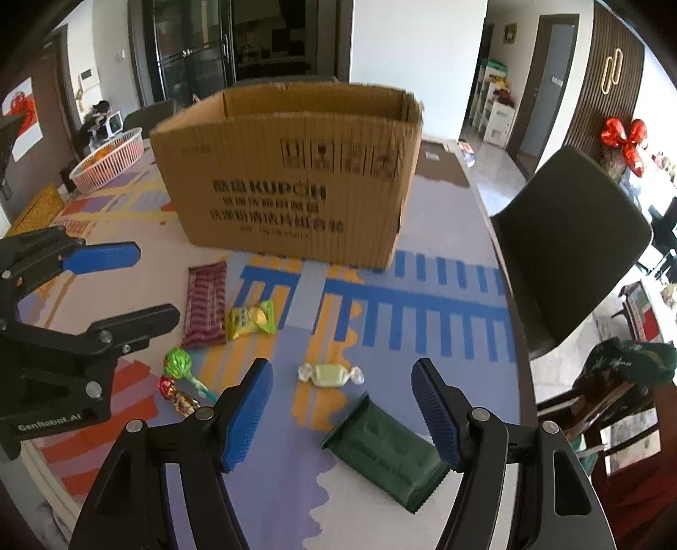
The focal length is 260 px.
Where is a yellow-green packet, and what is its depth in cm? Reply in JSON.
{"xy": [251, 319], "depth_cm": 20.8}
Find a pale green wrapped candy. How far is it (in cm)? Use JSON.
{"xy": [330, 376], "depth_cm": 18.7}
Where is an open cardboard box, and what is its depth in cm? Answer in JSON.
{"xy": [292, 178], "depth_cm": 18.2}
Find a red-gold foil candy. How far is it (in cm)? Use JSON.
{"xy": [177, 395], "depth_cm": 15.7}
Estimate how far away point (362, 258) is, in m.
0.25
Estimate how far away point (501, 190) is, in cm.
185.8
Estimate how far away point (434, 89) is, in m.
0.93
